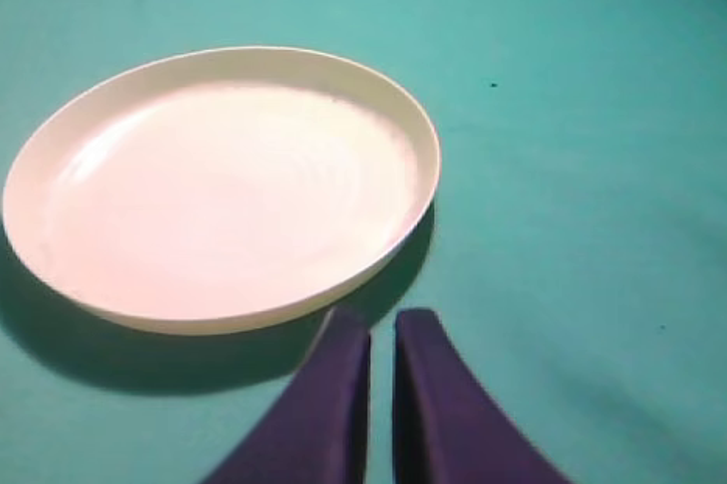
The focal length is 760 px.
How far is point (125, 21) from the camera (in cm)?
48.4
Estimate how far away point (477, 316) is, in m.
0.293
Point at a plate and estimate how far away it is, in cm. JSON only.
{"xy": [217, 187], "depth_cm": 34.9}
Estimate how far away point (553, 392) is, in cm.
26.7
